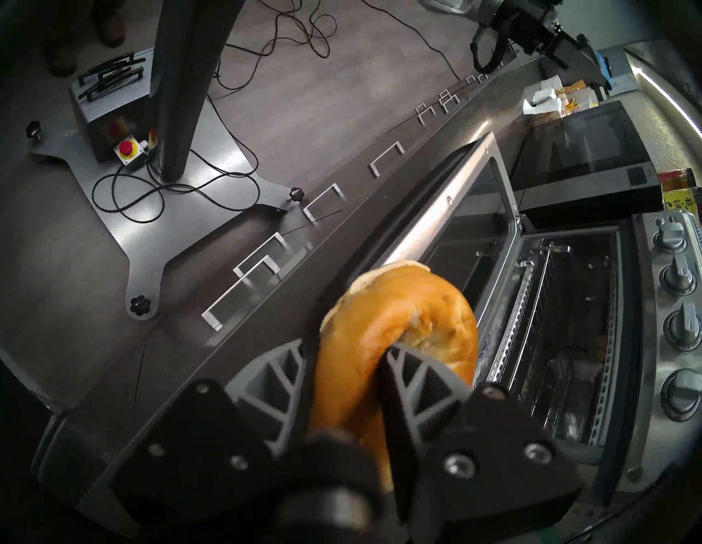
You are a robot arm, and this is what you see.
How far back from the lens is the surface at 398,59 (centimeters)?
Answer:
176 cm
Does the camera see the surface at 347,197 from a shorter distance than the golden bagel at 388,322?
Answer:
no
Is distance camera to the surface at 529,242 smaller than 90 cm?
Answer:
yes
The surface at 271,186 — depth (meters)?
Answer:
1.06 m
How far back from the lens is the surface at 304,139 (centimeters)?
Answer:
126 cm
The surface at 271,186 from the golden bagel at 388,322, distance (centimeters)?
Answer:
106 cm
